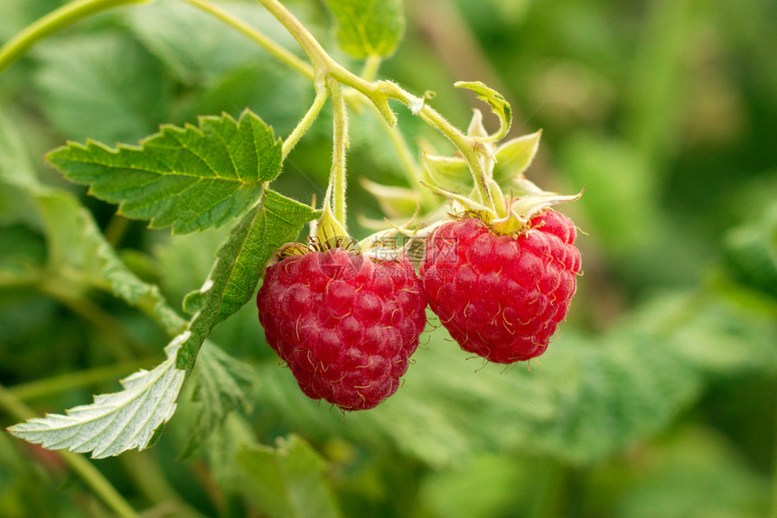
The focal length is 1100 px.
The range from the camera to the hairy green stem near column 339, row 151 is 13.3 cm.
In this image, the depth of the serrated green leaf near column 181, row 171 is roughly 12.6 cm.
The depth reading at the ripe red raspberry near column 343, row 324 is 13.4 cm.
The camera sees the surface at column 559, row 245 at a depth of 13.9 cm.
